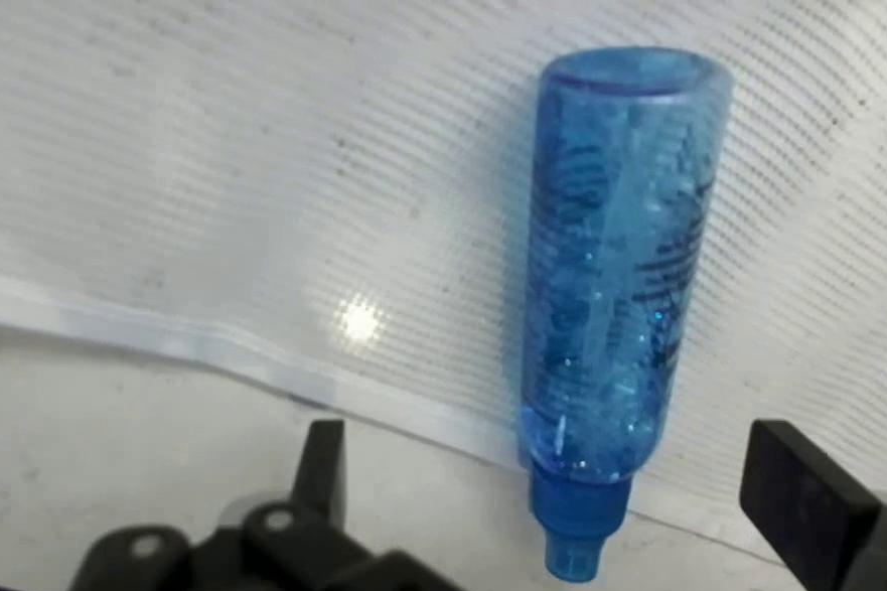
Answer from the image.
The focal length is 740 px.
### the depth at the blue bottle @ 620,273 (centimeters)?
About 13.0 cm.

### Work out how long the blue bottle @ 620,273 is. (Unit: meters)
About 0.110 m.

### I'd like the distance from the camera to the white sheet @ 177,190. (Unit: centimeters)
About 13.8 cm.

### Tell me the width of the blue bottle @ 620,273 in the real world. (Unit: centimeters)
About 3.0 cm.

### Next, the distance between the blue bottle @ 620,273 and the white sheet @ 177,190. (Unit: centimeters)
About 8.3 cm.

